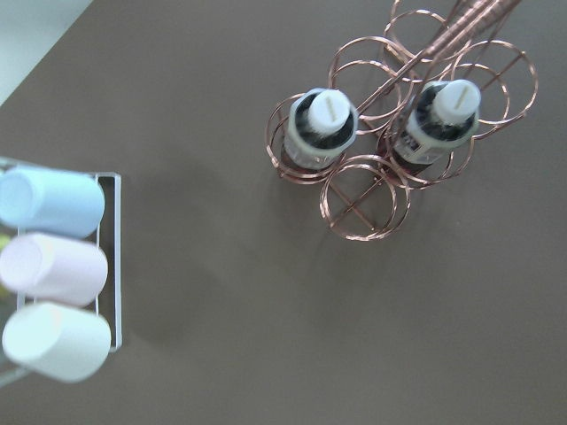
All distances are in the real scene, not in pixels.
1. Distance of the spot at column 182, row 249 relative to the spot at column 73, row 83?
0.256 meters.
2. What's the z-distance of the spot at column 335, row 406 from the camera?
0.491 meters.
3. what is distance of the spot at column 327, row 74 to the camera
0.500 meters.
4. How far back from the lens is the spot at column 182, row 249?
0.511 meters.
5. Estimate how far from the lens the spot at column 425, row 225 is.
0.486 meters.
